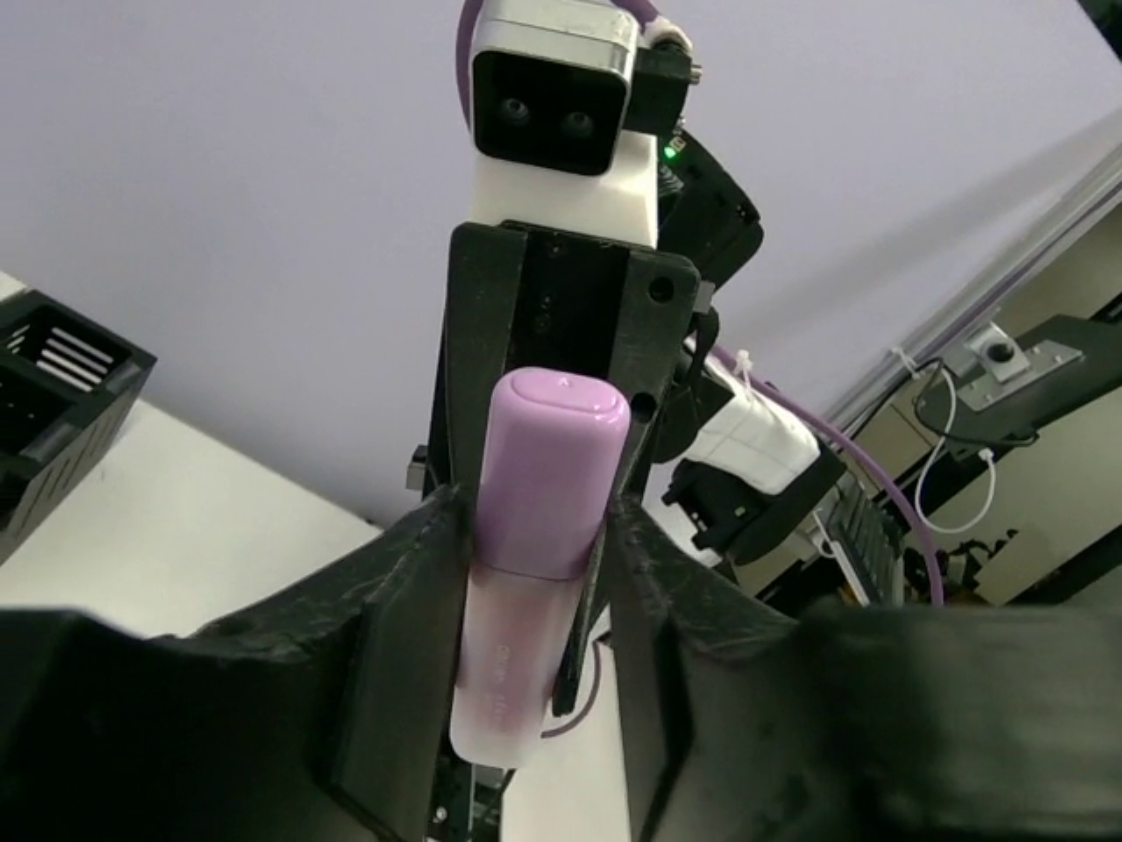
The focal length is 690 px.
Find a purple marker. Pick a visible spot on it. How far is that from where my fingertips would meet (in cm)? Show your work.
Where the fingertips would meet: pixel (532, 504), depth: about 14.9 cm
Purple marker: pixel (558, 425), depth: about 11.7 cm
Ahead = object depth - fingertip depth = 11.7 - 14.9 = -3.2 cm
Right of the fingertips: about 0.6 cm
Down from the fingertips: about -1.7 cm
Distance = sqrt(ahead^2 + right^2 + down^2) = sqrt((-3.2)^2 + 0.6^2 + (-1.7)^2) = 3.7 cm
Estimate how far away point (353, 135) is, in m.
0.665
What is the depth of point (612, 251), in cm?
20.2
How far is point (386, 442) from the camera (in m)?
0.848
